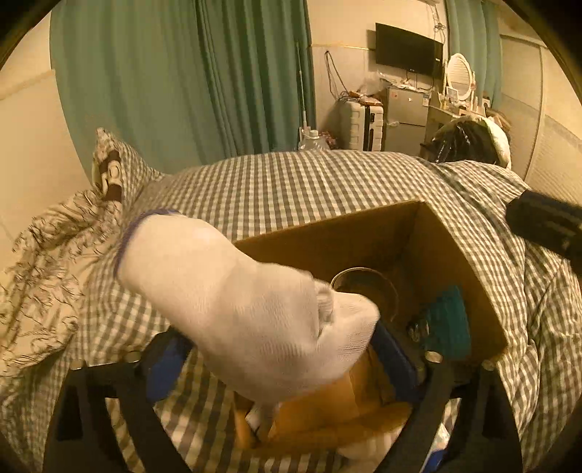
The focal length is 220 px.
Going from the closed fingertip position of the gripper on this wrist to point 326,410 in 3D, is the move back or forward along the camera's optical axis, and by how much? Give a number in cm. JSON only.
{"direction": "forward", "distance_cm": 4.6}

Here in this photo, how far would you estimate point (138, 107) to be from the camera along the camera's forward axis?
69.9 cm

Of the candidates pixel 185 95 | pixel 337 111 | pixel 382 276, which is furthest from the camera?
pixel 337 111

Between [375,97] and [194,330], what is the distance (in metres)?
2.007

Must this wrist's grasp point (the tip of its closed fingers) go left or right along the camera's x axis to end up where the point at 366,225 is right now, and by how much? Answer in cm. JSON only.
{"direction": "right", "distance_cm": 8.7}

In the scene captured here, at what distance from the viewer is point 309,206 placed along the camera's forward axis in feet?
1.240

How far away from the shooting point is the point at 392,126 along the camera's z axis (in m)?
1.421

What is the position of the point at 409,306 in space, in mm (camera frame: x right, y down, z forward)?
(155, 71, 236)

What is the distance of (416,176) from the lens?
16.83 inches

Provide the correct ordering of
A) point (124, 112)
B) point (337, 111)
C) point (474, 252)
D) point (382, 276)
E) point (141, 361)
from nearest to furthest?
point (141, 361), point (382, 276), point (474, 252), point (124, 112), point (337, 111)

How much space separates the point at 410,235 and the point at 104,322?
1.332ft

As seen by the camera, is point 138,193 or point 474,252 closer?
point 474,252

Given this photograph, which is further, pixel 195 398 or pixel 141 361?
pixel 195 398

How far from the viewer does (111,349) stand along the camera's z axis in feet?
0.626

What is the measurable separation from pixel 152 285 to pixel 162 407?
169 millimetres

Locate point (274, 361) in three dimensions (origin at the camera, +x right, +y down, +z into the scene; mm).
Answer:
(-3, 42, 76)

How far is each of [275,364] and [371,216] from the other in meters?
0.180

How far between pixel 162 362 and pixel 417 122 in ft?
6.711

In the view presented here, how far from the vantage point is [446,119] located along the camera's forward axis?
1.280 meters

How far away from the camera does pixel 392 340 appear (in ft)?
0.260

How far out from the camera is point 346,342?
83mm

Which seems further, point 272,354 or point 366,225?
point 366,225

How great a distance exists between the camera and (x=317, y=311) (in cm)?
8.1

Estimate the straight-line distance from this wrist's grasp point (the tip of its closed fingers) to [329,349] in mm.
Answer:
55

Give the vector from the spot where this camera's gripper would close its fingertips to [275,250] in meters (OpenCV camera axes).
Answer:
(-0.006, -0.033, 0.091)

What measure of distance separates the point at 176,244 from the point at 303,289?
0.178 feet

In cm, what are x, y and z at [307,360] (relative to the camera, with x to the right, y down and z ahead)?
(0.9, 4.1, 7.5)
